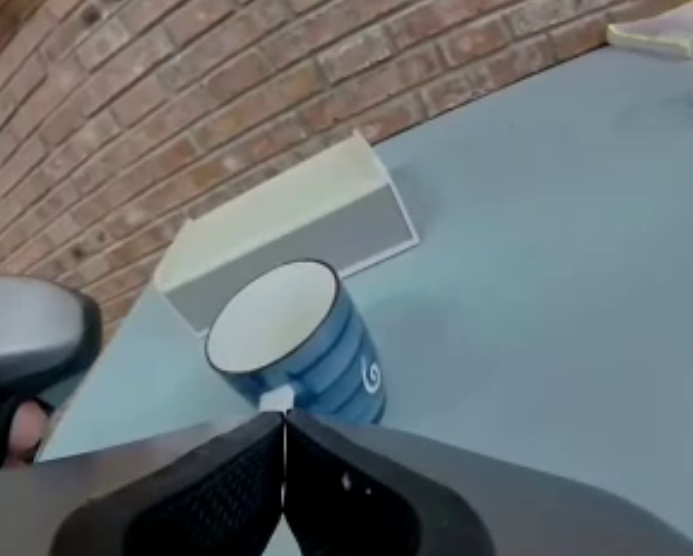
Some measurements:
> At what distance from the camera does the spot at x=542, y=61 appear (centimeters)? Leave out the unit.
50.6
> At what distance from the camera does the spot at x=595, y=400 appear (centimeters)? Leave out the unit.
16.8
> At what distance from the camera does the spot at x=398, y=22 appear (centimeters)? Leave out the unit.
47.4
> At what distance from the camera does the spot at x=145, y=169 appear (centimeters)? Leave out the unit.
59.5
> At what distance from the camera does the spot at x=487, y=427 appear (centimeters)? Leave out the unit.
18.5
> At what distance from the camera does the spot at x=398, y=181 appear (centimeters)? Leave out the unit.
44.0
